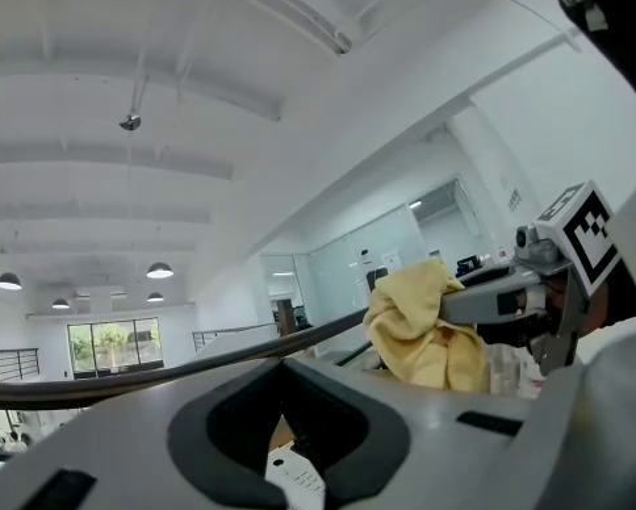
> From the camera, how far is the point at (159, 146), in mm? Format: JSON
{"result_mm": 2096}
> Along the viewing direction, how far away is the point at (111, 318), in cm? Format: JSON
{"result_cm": 378.5}
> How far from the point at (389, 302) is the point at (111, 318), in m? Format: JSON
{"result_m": 7.382}
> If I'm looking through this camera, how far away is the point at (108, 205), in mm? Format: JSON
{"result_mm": 2428}
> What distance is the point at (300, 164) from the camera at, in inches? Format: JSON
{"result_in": 83.1}
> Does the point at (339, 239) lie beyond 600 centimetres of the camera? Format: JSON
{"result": false}
